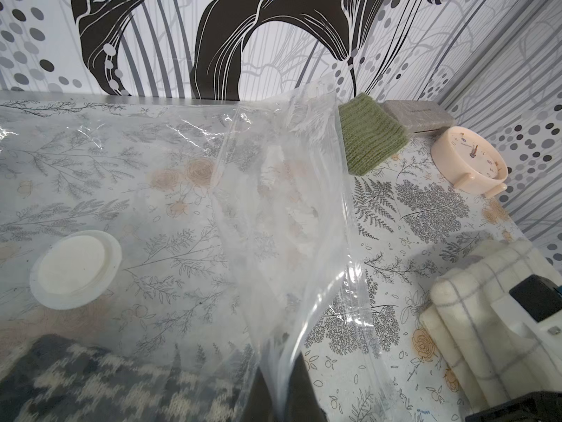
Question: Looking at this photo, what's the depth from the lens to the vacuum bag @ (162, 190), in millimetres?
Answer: 259 mm.

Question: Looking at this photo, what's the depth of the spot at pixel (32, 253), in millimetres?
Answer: 197 mm.

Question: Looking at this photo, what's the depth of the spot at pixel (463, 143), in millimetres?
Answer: 447 mm.

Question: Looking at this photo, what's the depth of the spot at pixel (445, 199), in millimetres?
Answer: 397 mm.

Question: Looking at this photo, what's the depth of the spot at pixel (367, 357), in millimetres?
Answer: 235 mm.

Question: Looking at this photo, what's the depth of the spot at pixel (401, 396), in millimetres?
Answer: 227 mm.

